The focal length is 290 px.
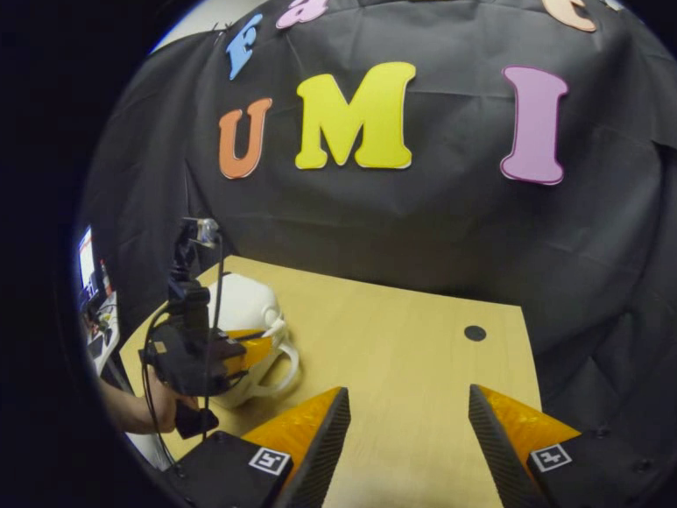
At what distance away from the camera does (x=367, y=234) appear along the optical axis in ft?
2.533

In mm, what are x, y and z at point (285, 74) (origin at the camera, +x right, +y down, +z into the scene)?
(-234, -675, 729)

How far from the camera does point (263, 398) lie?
17.80 inches

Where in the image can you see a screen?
(85, 268)

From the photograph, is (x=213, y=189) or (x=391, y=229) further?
(x=213, y=189)

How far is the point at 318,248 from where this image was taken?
0.887m

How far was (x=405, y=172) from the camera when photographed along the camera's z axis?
642 mm

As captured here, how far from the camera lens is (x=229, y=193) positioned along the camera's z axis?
3.444ft

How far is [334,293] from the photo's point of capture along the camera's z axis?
2.613ft

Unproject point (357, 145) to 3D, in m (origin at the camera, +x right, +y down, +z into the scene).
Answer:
(0.036, -0.328, 0.686)

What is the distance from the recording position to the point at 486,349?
50.0cm

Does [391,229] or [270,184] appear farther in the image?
[270,184]

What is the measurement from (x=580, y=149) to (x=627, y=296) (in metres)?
0.533

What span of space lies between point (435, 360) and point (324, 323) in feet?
0.954

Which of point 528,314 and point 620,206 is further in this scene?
point 528,314

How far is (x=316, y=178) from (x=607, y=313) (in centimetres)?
101.9

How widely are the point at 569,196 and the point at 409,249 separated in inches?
18.00

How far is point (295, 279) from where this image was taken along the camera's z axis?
35.59 inches
